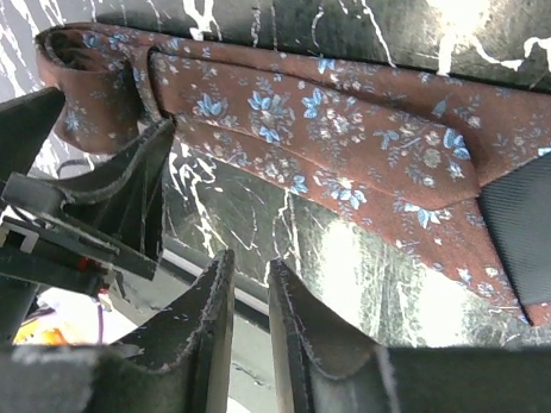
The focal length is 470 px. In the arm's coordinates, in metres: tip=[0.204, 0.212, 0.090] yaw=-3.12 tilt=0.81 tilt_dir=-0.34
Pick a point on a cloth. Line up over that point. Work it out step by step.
Cloth: pixel (394, 146)
Where the gripper would land: (367, 183)
Gap right in the image ≈ 0.009 m
Gap up in the image ≈ 0.021 m
Image right, in the arm's axes = (cos(yaw), sin(yaw)) = (cos(-3.12), sin(-3.12)) = (-1.000, -0.022)
Image up, in the arm's axes = (-sin(yaw), cos(yaw)) = (0.022, -1.000)
Move = gap right * image right + gap up * image up = 0.009 * (-1.000, -0.022) + 0.021 * (0.022, -1.000) = (-0.009, -0.021) m
New position = tip + move = (0.204, 0.212) + (-0.009, -0.021) = (0.195, 0.191) m
Length of the move = sqrt((-0.009)^2 + (-0.021)^2) = 0.023 m
Lined up already (within 0.02 m)? 0.023 >= 0.02, so no
